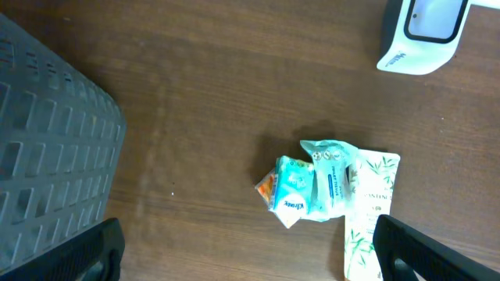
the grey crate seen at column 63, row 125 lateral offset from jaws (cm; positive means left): +17.0
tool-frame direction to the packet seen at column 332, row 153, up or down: down
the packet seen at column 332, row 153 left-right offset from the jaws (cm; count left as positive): -11.5
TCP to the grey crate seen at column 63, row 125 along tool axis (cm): 14.1
